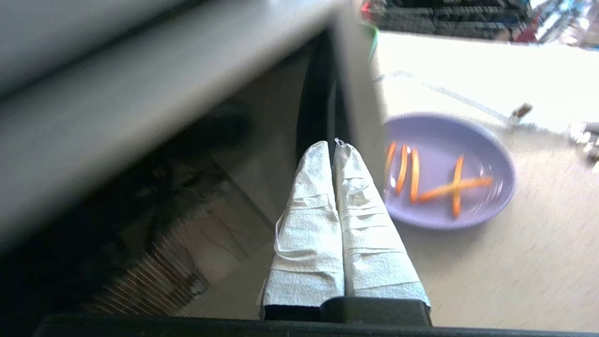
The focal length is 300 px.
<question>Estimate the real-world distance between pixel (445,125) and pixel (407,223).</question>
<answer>approx. 0.179m</answer>
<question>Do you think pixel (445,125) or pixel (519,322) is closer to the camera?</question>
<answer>pixel (519,322)</answer>
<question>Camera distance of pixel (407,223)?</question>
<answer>approx. 0.357m</answer>
